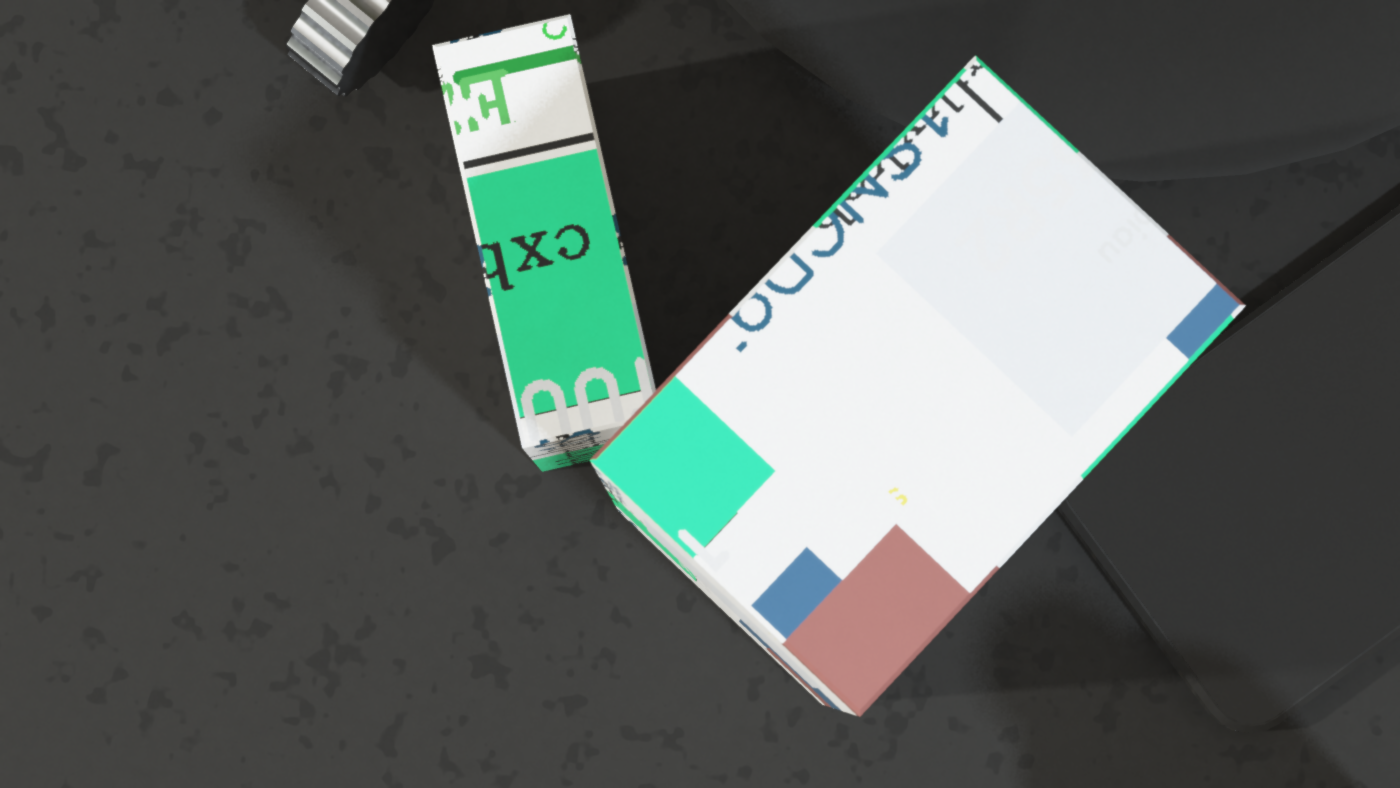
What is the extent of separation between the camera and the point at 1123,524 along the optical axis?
643 millimetres

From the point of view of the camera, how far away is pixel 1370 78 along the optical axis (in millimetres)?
644

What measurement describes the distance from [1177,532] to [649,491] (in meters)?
0.191

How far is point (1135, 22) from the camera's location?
653 millimetres

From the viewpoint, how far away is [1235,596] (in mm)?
642

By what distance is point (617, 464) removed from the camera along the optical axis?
0.490 meters

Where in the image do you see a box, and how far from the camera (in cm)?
(912, 390), 49.1 cm

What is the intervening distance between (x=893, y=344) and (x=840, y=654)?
53 mm

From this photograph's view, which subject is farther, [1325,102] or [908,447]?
[1325,102]

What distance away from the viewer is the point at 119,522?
2.139ft

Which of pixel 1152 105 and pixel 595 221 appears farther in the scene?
pixel 1152 105

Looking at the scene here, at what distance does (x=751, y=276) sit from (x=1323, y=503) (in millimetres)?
136

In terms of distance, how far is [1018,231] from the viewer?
0.494 meters

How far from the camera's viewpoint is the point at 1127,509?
2.111 feet

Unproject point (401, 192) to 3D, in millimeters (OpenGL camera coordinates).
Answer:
(-67, 45, -659)

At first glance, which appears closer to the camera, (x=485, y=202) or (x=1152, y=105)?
(x=485, y=202)

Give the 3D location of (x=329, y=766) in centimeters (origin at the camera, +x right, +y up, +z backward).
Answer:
(-8.2, -8.2, -64.7)

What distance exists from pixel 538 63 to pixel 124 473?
0.143m
